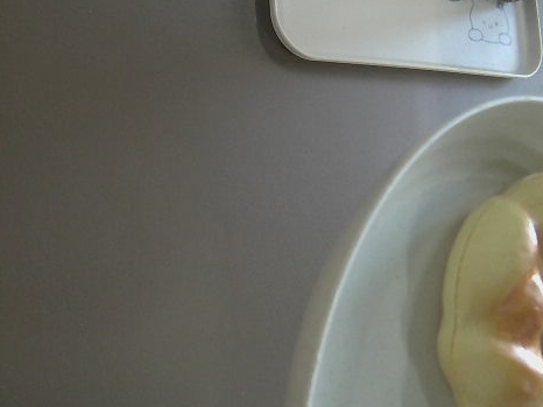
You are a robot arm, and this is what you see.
Please tell me the depth of point x=225, y=366 as seen from the camera. Use m.
approximately 0.371 m
How far do you reckon point x=323, y=111 is from point x=225, y=366? Use m.
approximately 0.204 m
Who's closer to the camera, point x=385, y=223 or point x=196, y=146?
point x=385, y=223
Work out how far point x=159, y=163 is from the camera's viewpoint. Use m.
approximately 0.358 m
Say how far point x=385, y=223 is from point x=196, y=146. Use m.
approximately 0.222 m
Can you tell how far point x=256, y=262 is from the camera? Use m.
approximately 0.388 m
Work out which of point x=323, y=111 and point x=352, y=286 is closer to the camera.
point x=352, y=286
